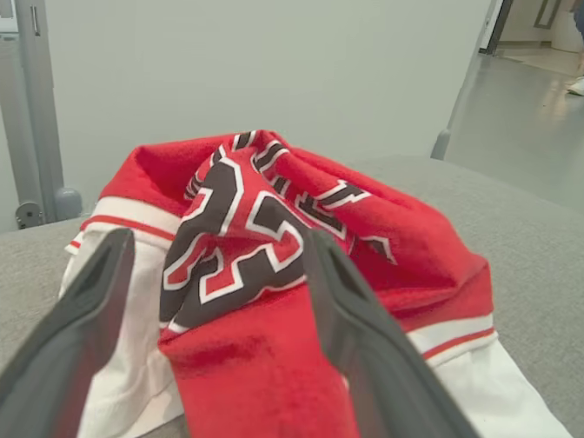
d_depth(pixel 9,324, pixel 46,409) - 13.5 cm.
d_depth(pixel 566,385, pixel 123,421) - 9.9 cm.
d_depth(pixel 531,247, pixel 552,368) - 13.0 cm.
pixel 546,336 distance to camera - 30.0 cm.
